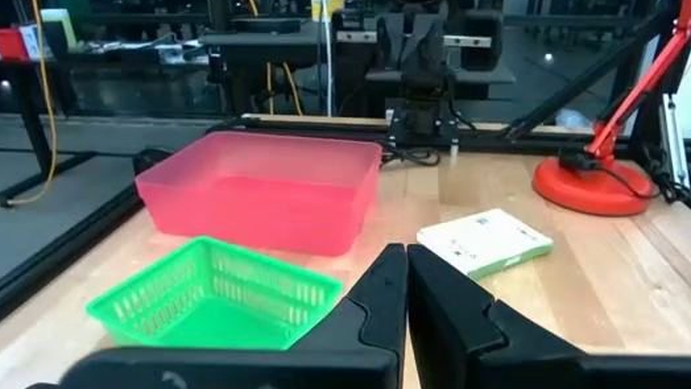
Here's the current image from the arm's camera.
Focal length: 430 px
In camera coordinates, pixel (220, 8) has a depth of 110.1 centimeters.
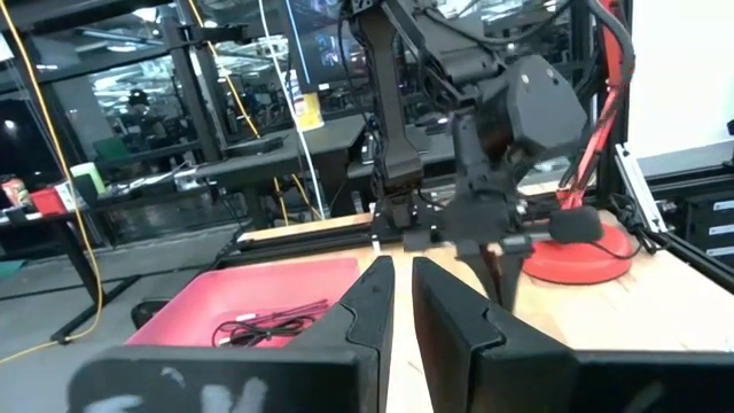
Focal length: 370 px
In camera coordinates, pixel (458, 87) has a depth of 37.8 centimeters.
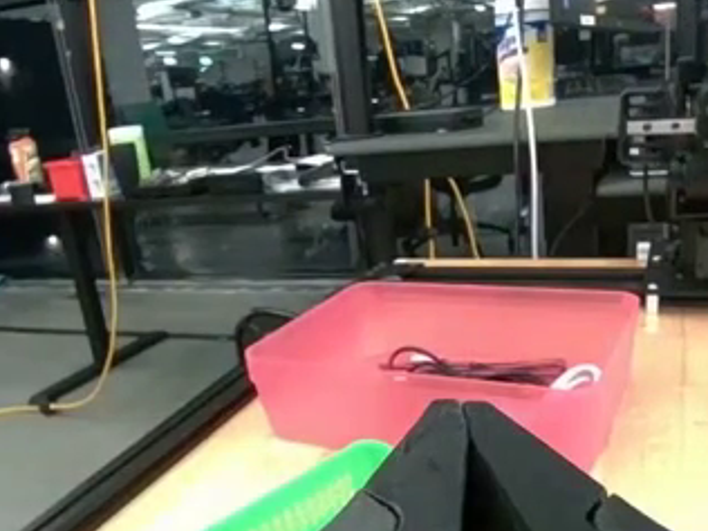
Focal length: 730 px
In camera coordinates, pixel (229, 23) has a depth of 370.4 centimeters.
